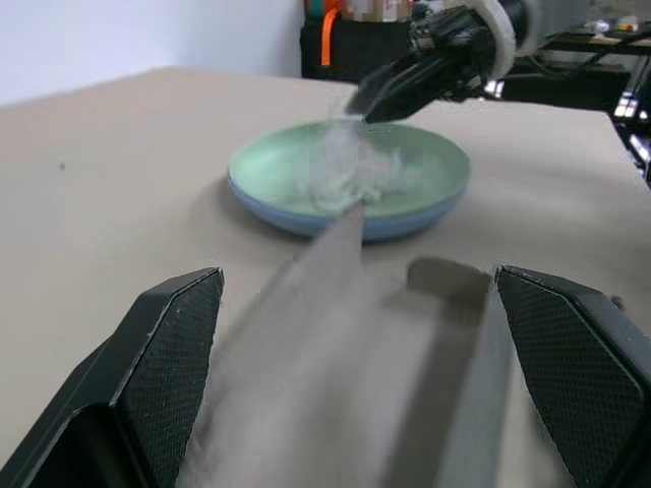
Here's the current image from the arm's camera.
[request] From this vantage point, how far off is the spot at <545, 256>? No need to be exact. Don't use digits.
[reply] Twenty-seven centimetres
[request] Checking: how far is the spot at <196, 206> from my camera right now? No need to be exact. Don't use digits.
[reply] Thirty-two centimetres
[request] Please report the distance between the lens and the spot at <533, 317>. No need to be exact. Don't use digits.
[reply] Eight centimetres
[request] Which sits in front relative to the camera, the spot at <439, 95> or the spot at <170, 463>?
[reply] The spot at <170, 463>
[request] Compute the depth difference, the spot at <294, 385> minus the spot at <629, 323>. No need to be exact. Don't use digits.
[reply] Ten centimetres
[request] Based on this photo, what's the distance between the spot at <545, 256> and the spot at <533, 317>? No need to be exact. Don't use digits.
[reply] Twenty-one centimetres
